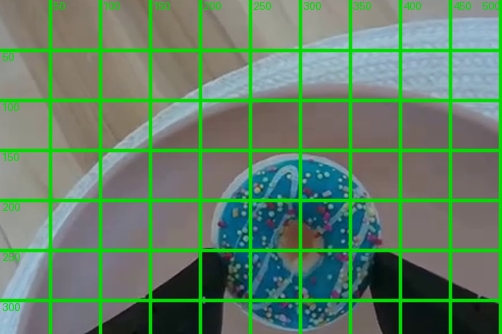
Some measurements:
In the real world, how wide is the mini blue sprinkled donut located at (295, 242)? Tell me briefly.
41 mm or so.
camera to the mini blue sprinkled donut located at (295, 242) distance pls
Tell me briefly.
Its depth is about 100 mm.
